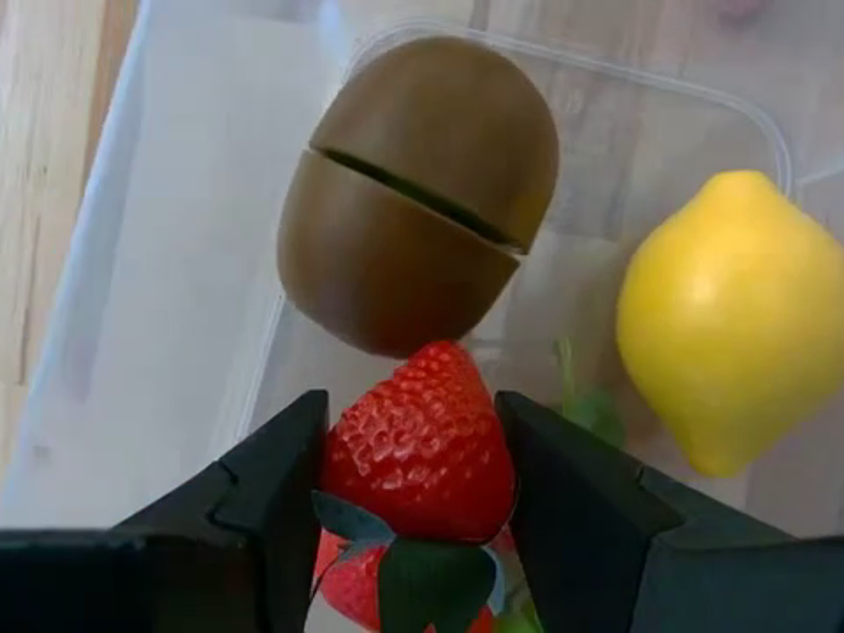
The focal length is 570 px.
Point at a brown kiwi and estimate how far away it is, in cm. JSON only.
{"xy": [419, 196], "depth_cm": 10.2}
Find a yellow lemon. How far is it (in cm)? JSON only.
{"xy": [735, 317], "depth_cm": 10.2}
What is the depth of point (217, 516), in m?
0.062
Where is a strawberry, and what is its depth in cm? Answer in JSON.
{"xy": [419, 445], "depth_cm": 8.6}
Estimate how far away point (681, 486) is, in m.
0.070
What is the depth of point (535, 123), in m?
0.107
